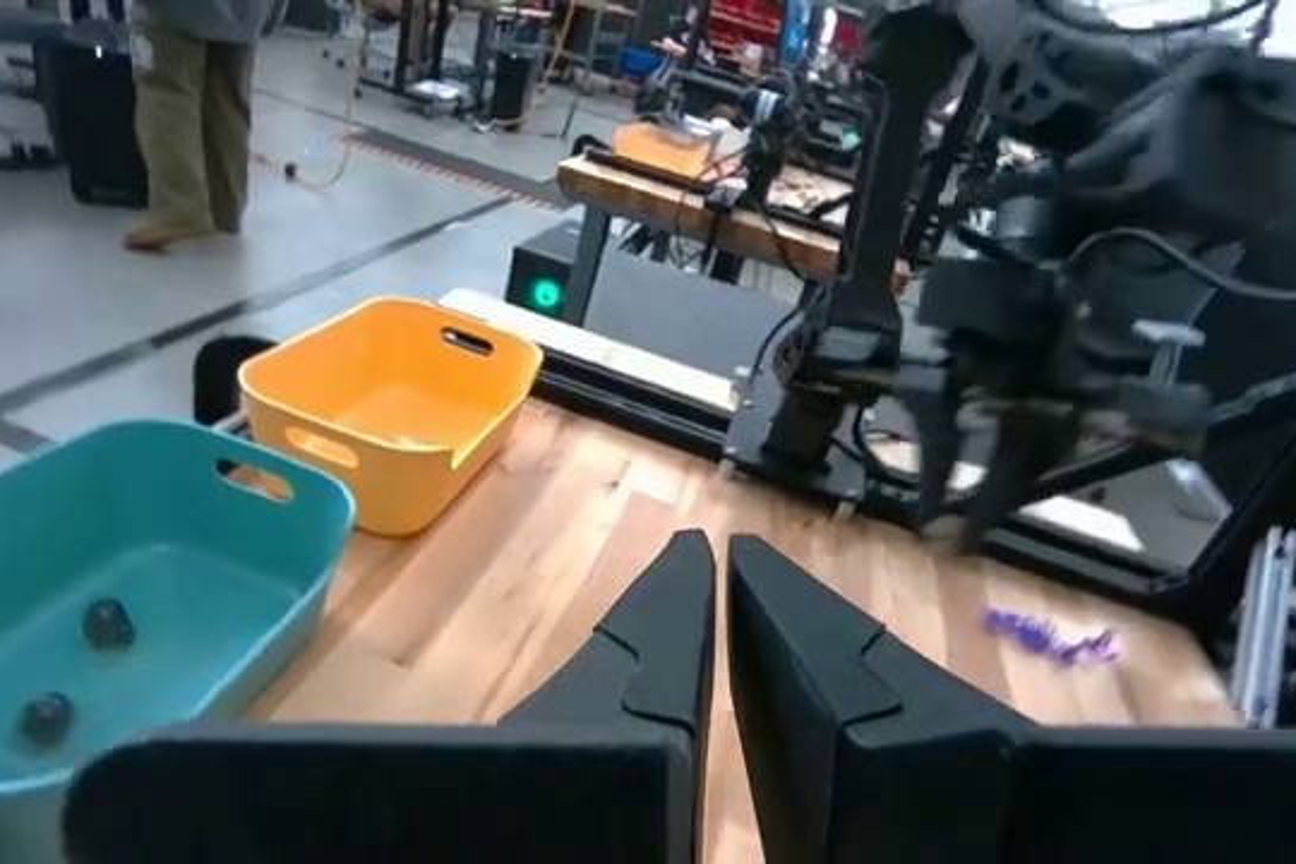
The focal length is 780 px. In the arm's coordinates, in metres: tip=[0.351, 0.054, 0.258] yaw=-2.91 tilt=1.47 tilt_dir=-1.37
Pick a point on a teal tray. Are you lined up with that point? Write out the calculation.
Teal tray: at (27, 603)
Where the gripper would land if lowered straight down: below the picture
Error right in the picture: about -0.264 m
Error up in the picture: about 0.207 m
Picture right, in the arm's axes = (cos(yaw), sin(yaw)) = (cos(-2.91), sin(-2.91)) = (-0.973, -0.230)
Picture up, in the arm's axes = (-sin(yaw), cos(yaw)) = (0.230, -0.973)
Move = error right * picture right + error up * picture up = -0.264 * (-0.973, -0.230) + 0.207 * (0.230, -0.973) = (0.304, -0.141) m
New position = tip + move = (0.351, 0.054) + (0.304, -0.141) = (0.655, -0.087) m
Distance to move = sqrt(0.304^2 + (-0.141)^2) = 0.335 m
Lined up (within 0.02 m)? 0.335 >= 0.02, so no
